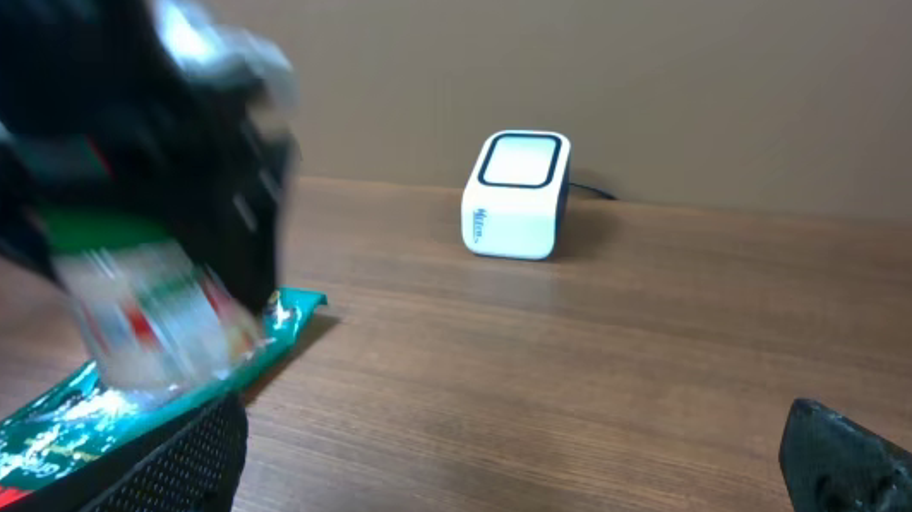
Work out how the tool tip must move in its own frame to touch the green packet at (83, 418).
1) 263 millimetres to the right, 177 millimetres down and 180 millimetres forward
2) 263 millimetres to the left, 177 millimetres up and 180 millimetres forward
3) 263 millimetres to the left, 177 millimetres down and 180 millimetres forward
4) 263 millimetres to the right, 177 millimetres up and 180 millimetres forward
3
